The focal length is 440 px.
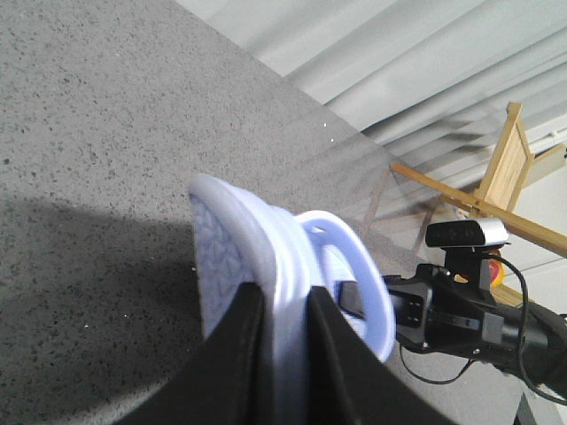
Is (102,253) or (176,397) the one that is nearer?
(176,397)

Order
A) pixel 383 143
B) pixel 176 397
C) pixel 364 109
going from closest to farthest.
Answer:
1. pixel 176 397
2. pixel 364 109
3. pixel 383 143

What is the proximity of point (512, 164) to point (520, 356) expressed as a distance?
2.359 feet

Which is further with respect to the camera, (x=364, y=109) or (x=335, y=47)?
(x=364, y=109)

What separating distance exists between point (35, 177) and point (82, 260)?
2.04 inches

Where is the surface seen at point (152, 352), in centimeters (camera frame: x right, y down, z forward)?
(-7.7, 9.3, 25.9)

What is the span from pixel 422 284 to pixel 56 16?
0.335m

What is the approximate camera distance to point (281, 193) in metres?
0.480

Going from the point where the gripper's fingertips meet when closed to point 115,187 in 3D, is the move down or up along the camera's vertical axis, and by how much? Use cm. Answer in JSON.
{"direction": "up", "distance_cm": 3.8}

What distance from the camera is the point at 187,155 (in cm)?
36.2

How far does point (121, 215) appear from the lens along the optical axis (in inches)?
11.02

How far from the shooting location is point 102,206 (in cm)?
27.0

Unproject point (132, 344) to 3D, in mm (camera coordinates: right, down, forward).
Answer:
(-86, 85, 249)

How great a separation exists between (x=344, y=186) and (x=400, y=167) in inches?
13.68

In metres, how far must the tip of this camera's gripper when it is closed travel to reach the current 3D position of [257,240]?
0.022

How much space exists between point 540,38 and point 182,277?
2.414 ft

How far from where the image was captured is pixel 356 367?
7.7 centimetres

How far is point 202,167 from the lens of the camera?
0.373 meters

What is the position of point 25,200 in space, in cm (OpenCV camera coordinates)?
(-13.5, 0.3, 23.0)

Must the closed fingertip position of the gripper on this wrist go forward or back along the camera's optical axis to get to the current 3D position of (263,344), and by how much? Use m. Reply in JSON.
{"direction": "back", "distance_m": 0.019}

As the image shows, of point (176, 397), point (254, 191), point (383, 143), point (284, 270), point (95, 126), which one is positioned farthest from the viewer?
point (383, 143)

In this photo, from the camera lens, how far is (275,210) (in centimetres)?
14.0

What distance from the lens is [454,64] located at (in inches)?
29.00

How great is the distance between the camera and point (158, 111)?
0.352 metres

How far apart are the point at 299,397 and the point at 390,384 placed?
0.030 meters

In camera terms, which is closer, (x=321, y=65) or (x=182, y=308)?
(x=182, y=308)

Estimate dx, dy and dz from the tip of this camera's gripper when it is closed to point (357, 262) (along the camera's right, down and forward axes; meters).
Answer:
(0.034, -0.002, 0.084)
